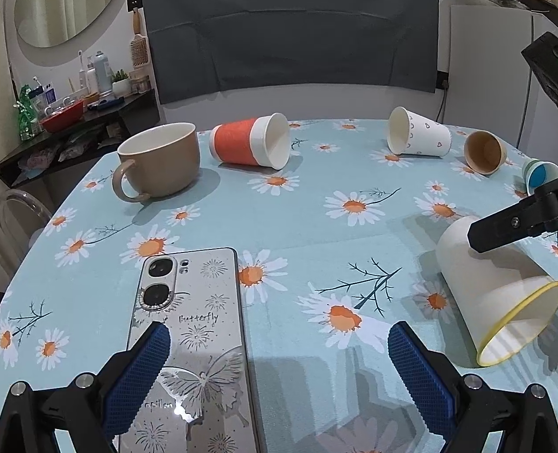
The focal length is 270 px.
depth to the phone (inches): 5.3
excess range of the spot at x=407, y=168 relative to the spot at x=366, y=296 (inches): 6.4
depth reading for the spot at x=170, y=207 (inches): 11.2
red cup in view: true
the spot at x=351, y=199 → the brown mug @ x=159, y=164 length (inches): 8.1
